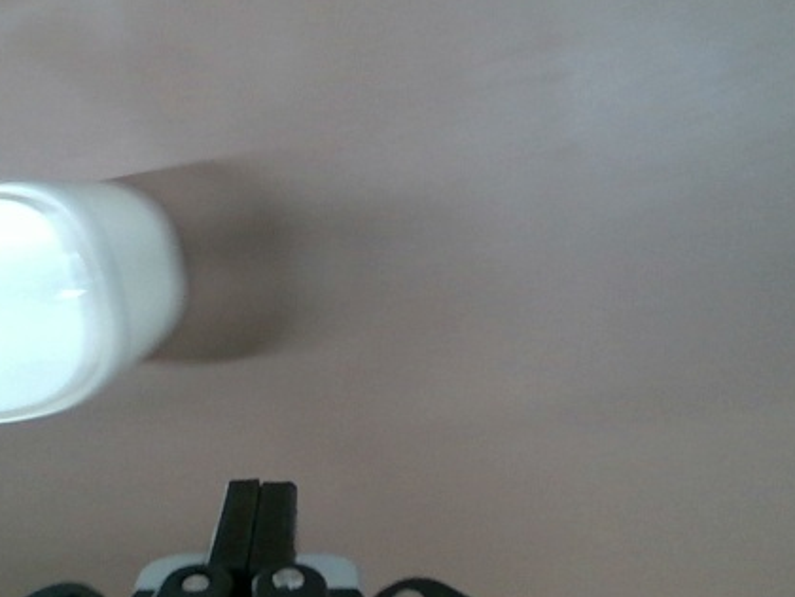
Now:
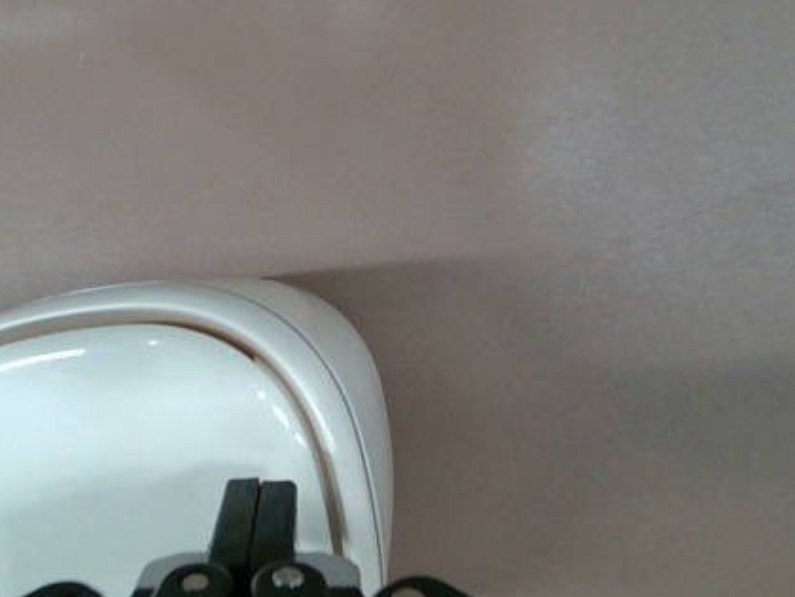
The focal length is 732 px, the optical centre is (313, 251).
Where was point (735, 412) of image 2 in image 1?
[379, 237]
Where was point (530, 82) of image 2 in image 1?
[247, 48]
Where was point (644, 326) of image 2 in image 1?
[324, 191]
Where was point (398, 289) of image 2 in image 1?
[183, 181]
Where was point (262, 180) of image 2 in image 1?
[97, 121]
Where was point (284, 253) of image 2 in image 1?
[115, 165]
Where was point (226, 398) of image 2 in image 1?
[32, 230]
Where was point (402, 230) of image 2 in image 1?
[182, 145]
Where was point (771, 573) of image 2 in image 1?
[405, 328]
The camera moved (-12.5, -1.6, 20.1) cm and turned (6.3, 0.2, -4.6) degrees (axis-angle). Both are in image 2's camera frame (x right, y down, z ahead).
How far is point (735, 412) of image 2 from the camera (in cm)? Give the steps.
In image 1: (379, 237)
Lens distortion: small
Corrected for the turn = (379, 237) rotated by (-6.3, -0.2, 4.6) degrees = (374, 323)
Parallax in x = 374 − 735 = -361 px
Pixels from centre = 374 − 313 = 61 px
Depth = (focal length × move right − pixels from centre × move ahead) / parallax = (732 × (-12.5) − 61 × 20.1) / (-361) = (-9150 − 1226.1) / (-361) = -10376.1 / (-361) = 28.7 cm
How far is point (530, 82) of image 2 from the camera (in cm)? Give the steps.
In image 1: (247, 48)
Lens distortion: small
Corrected for the turn = (247, 48) rotated by (-6.3, -0.2, 4.6) degrees = (259, 128)
Parallax in x = 259 − 530 = -271 px
Pixels from centre = 259 − 313 = -54 px
Depth = (focal length × move right − pixels from centre × move ahead) / parallax = (732 × (-12.5) − (-54) × 20.1) / (-271) = (-9150 − (-1085.4)) / (-271) = -8064.6 / (-271) = 29.8 cm
